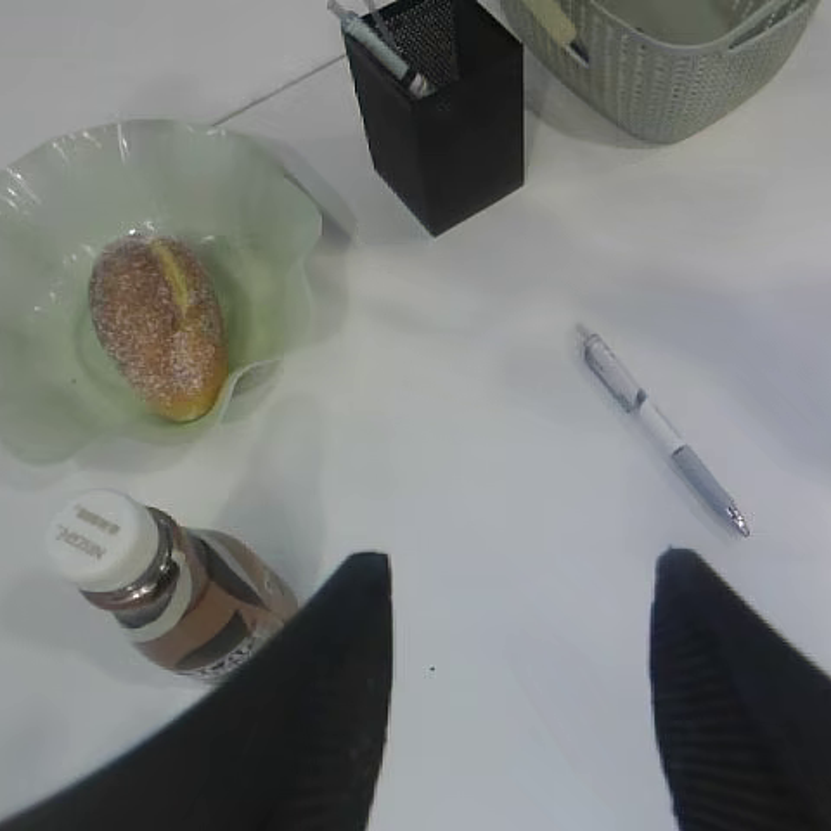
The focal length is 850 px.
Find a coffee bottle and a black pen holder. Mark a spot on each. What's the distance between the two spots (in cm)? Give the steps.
Coffee bottle: pixel (187, 592), depth ≈ 31.6 cm
Black pen holder: pixel (449, 146), depth ≈ 47.8 cm
Gap across the image ≈ 22.7 cm
Depth gap = 47.8 - 31.6 = 16.2 cm
Total distance = √(gap across the image² + depth gap²) = √(22.7² + 16.2²) = 27.9 cm
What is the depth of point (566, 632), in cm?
42.0
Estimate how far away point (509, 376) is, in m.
0.486
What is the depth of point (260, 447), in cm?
47.1
